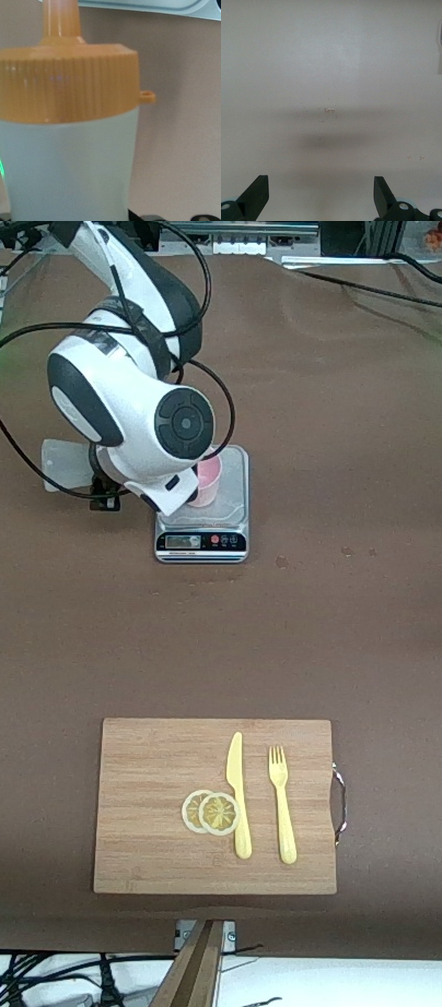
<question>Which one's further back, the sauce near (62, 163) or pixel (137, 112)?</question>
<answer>pixel (137, 112)</answer>
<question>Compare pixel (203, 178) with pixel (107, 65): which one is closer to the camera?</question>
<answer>pixel (107, 65)</answer>
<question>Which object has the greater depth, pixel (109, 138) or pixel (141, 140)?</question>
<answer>pixel (141, 140)</answer>
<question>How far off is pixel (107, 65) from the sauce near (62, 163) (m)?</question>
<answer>around 0.030 m</answer>
